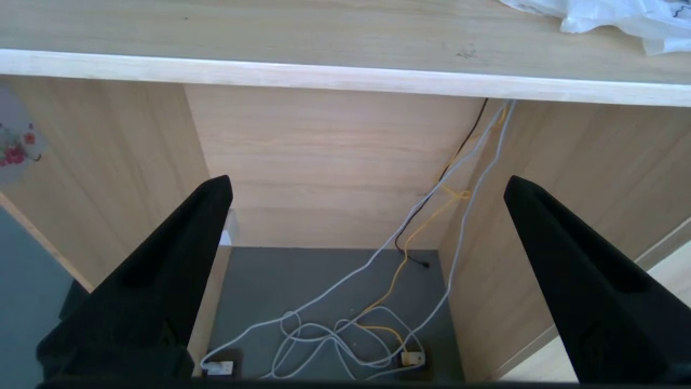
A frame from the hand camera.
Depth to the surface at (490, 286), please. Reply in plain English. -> I'd say 89.1 cm.
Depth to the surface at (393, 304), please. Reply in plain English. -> I'd say 113.1 cm.
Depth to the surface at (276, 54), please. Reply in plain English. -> I'd say 24.0 cm.
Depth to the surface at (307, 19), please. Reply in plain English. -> I'd say 29.9 cm.
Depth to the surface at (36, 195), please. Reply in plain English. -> I'd say 40.9 cm.
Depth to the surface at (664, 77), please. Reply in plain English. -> I'd say 25.7 cm.
